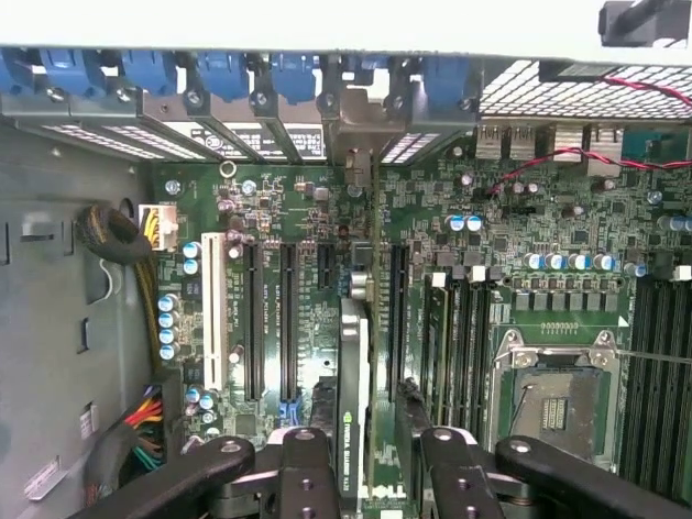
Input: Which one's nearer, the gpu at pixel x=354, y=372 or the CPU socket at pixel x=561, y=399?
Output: the gpu
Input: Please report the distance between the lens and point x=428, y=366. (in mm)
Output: 248 millimetres
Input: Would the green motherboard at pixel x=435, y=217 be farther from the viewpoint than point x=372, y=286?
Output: yes
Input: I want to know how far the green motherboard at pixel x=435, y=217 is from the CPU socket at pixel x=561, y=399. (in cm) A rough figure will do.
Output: 13 centimetres
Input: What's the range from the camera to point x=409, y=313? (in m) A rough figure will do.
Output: 0.25 metres
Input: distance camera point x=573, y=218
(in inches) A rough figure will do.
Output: 10 inches
